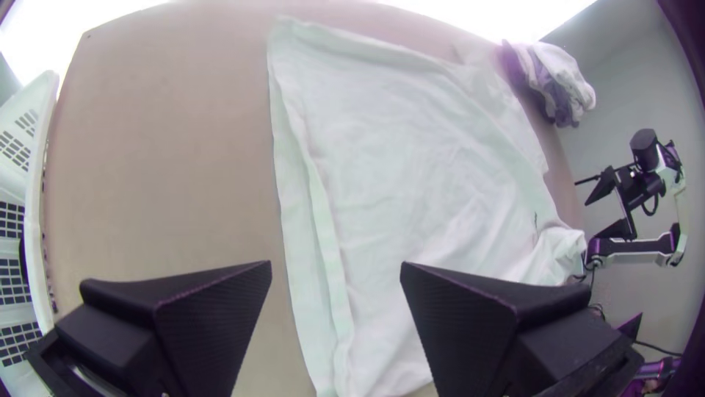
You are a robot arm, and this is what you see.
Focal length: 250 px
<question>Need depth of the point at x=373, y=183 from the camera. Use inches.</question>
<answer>roughly 10.9 inches</answer>
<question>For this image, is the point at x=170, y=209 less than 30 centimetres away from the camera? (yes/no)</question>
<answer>yes</answer>
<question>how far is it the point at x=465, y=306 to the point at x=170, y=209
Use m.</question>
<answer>roughly 0.236 metres</answer>
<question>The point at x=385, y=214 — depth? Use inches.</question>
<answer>roughly 10.7 inches</answer>
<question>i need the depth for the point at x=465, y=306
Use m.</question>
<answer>roughly 0.061 metres</answer>
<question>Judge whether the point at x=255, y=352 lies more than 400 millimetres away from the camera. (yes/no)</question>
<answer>no</answer>
